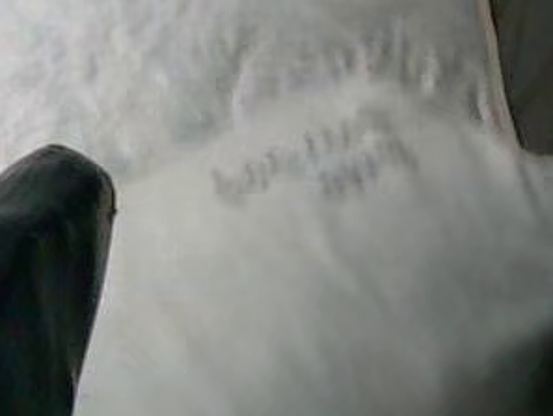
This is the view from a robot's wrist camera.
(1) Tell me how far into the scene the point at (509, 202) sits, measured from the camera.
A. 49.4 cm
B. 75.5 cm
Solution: A
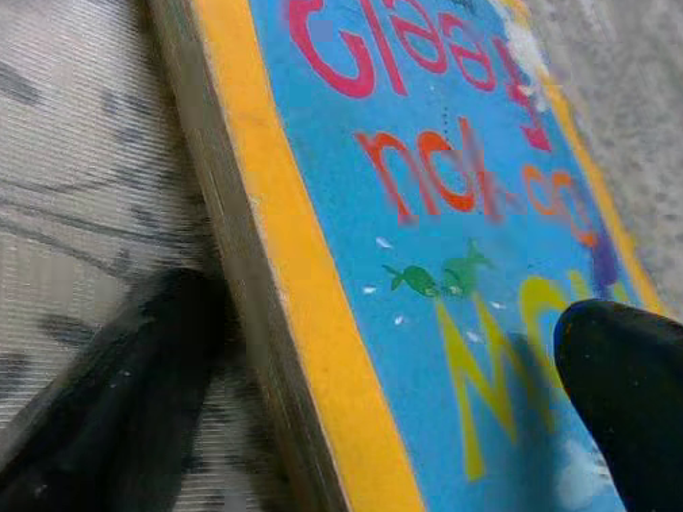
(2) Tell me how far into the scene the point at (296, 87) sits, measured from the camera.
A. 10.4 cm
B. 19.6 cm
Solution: A
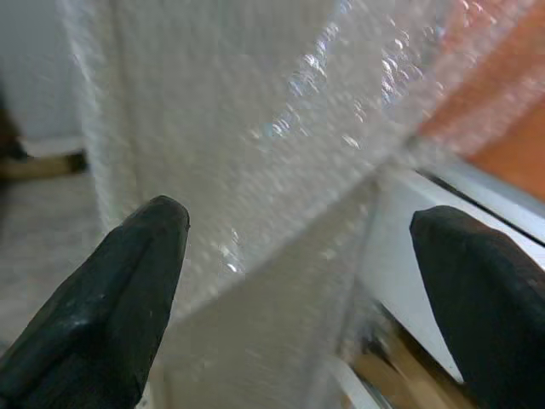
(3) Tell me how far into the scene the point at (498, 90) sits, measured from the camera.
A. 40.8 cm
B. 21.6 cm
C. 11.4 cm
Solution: B
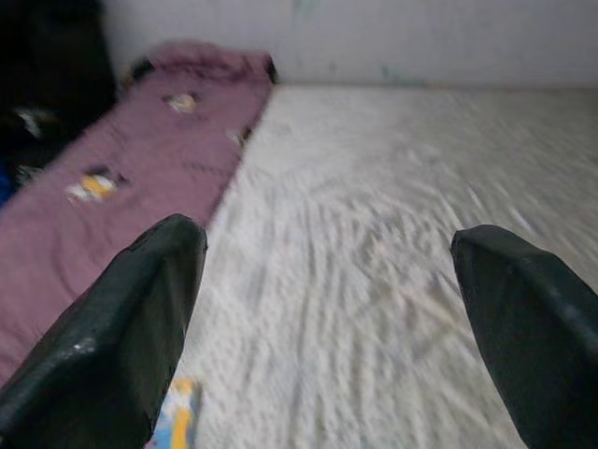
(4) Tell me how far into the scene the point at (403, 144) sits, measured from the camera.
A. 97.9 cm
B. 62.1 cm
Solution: A
